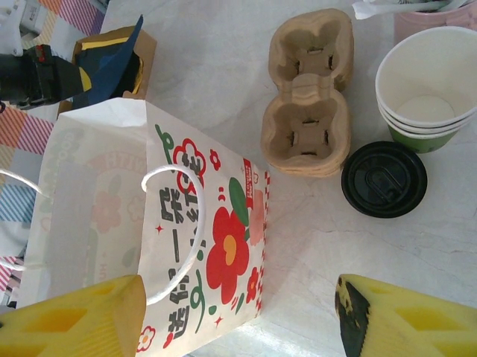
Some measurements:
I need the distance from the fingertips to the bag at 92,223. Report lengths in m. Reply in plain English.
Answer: The separation between the fingertips and the bag at 92,223 measures 0.267 metres.
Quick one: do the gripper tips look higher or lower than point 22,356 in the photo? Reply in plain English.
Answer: The gripper tips are higher in the photo.
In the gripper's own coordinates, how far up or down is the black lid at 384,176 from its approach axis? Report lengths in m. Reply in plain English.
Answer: The up/down offset of the black lid at 384,176 from the tool axis, in the end effector's frame, is 0.080 metres down.
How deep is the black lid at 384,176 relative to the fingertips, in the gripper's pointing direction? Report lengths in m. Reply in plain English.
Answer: Along where the gripper points, the separation between its tips and the black lid at 384,176 is 0.252 metres.
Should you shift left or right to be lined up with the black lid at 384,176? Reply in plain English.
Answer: For alignment with the black lid at 384,176, the direction of travel is right.
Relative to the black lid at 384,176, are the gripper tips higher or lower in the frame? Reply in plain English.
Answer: In the frame, the gripper tips appear lower than the black lid at 384,176.
